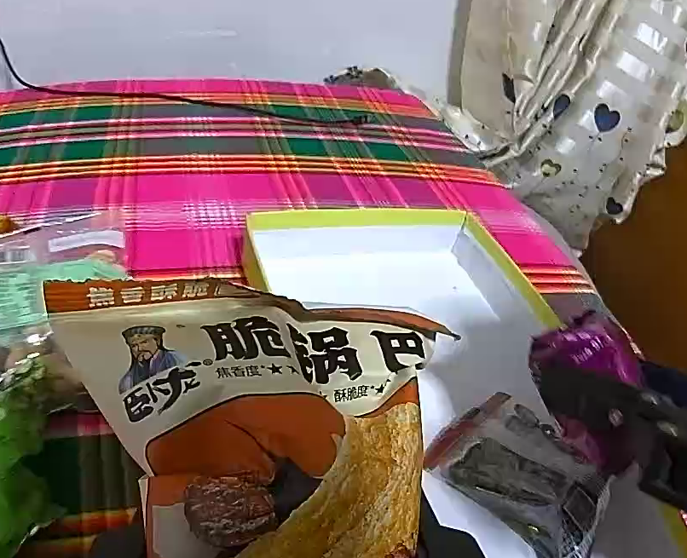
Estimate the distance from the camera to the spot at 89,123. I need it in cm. Looks like 41.1 cm.
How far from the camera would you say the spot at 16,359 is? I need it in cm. I'd estimate 17.7 cm.
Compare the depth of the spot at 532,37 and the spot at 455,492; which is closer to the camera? Pretty sure it's the spot at 455,492.
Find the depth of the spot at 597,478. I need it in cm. About 19.9 cm.
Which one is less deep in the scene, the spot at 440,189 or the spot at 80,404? Going with the spot at 80,404.
